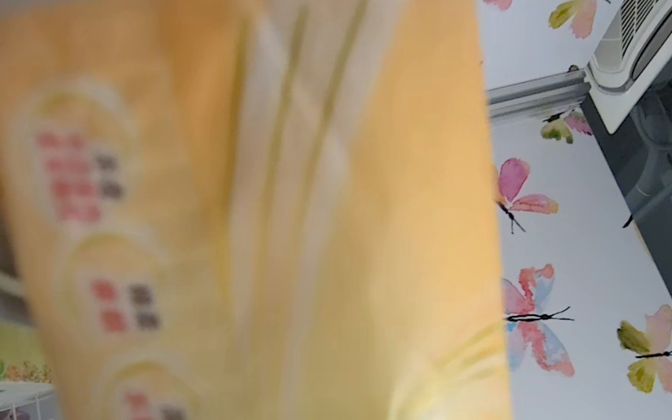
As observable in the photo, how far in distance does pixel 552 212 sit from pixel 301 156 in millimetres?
745

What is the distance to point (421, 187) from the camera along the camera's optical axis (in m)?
0.05

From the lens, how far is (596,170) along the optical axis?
0.76m

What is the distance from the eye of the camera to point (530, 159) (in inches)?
30.20

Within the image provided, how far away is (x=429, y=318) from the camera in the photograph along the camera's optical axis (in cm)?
5.2

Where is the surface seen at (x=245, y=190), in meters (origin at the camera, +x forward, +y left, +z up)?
(0.049, 0.009, 0.001)

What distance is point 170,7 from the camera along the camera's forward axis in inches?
1.92

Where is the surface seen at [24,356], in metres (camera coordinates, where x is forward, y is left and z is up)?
(0.237, 0.152, -0.068)

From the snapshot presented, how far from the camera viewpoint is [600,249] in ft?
2.29

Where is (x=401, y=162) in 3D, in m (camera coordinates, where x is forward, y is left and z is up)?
(0.051, -0.007, 0.004)

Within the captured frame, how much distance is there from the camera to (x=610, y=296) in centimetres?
66.3

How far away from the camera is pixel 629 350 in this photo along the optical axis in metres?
0.63

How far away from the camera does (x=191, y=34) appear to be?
0.160 feet

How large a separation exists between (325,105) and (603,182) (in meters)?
0.81

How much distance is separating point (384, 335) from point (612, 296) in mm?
724

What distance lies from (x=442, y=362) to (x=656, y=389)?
0.71 m
